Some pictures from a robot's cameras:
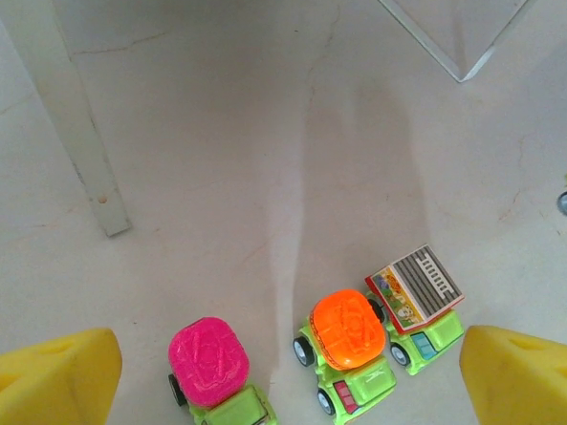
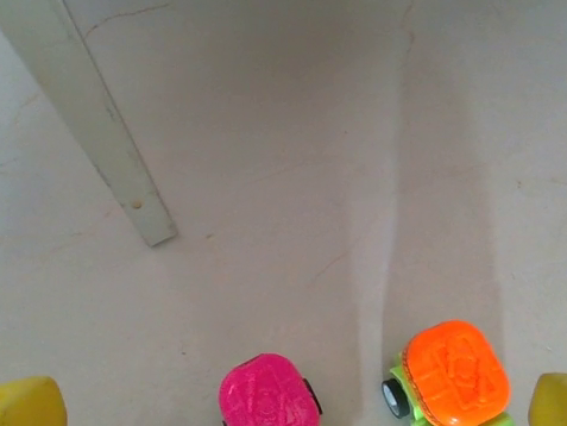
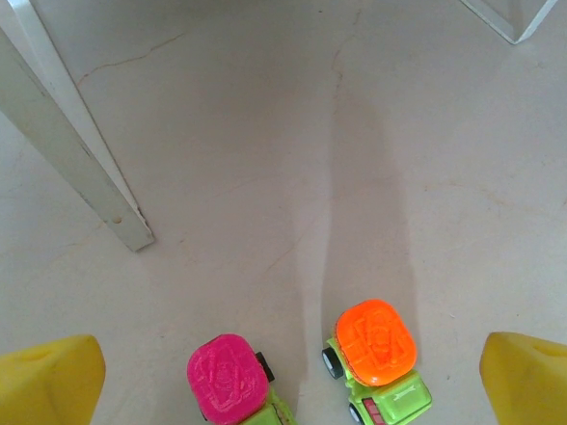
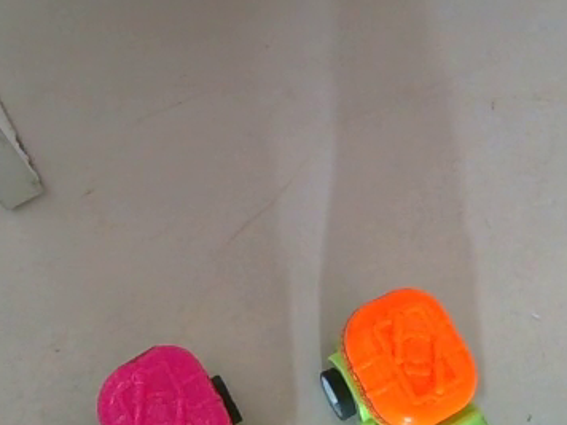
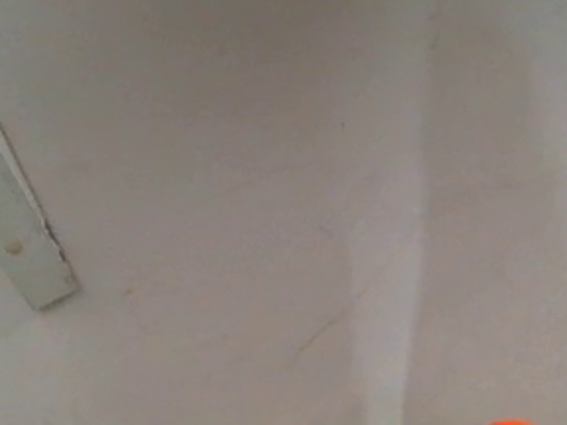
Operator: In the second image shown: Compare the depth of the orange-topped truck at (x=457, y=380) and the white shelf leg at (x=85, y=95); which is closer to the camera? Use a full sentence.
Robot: From the camera's viewpoint, the closer of the orange-topped truck at (x=457, y=380) and the white shelf leg at (x=85, y=95) is the white shelf leg.
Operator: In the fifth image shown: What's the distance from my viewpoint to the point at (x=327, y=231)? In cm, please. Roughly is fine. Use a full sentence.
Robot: The z-distance from the camera to the point at (x=327, y=231) is 21 centimeters.
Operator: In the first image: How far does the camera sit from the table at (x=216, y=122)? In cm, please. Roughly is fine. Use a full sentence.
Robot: The camera is separated from the table at (x=216, y=122) by 23 centimeters.
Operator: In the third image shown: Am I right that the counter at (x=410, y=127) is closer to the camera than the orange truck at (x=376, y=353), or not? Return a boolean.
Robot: False
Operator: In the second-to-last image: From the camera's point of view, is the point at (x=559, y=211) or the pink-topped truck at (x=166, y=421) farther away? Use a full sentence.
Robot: Of the pink-topped truck at (x=166, y=421) and the point at (x=559, y=211), the camera is farther from the point at (x=559, y=211).
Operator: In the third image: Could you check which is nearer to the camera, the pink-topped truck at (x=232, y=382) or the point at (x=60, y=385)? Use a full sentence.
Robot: Of the pink-topped truck at (x=232, y=382) and the point at (x=60, y=385), the shallower in depth is the point at (x=60, y=385).
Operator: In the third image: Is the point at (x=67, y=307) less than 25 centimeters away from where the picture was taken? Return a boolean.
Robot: True
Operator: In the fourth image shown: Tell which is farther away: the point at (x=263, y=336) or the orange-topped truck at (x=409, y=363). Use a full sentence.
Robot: Between the point at (x=263, y=336) and the orange-topped truck at (x=409, y=363), the greater distance from the camera belongs to the point at (x=263, y=336).
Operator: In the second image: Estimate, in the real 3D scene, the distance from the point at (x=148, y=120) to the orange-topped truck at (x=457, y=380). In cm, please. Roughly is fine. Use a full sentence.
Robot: distance from the point at (x=148, y=120) to the orange-topped truck at (x=457, y=380) is roughly 16 centimeters
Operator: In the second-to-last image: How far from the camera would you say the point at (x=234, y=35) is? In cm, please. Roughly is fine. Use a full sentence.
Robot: The camera is separated from the point at (x=234, y=35) by 21 centimeters.
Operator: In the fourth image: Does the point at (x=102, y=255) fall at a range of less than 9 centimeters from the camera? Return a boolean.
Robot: False
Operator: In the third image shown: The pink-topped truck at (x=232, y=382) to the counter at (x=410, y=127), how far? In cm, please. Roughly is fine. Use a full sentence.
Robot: distance from the pink-topped truck at (x=232, y=382) to the counter at (x=410, y=127) is roughly 17 centimeters
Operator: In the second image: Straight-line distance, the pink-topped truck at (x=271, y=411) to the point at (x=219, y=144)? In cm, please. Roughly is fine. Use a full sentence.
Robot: The distance of the pink-topped truck at (x=271, y=411) from the point at (x=219, y=144) is about 12 centimeters.
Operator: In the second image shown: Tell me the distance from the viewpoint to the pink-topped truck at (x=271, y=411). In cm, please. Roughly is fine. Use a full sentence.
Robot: From the lens, the pink-topped truck at (x=271, y=411) is about 13 centimeters away.
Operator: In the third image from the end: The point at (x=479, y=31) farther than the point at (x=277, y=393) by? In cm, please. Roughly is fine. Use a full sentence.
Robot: The point at (x=479, y=31) is more remote from the camera than the point at (x=277, y=393) by 11 centimeters.
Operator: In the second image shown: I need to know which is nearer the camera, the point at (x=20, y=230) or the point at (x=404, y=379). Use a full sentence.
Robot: Of the point at (x=20, y=230) and the point at (x=404, y=379), the lower depth value goes to the point at (x=404, y=379).
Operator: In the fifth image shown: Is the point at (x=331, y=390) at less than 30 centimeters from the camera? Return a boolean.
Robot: True
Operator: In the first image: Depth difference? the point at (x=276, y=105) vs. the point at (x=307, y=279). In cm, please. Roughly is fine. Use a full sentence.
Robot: Behind the point at (x=307, y=279), at a greater camera distance, sits the point at (x=276, y=105), by 5 centimeters.
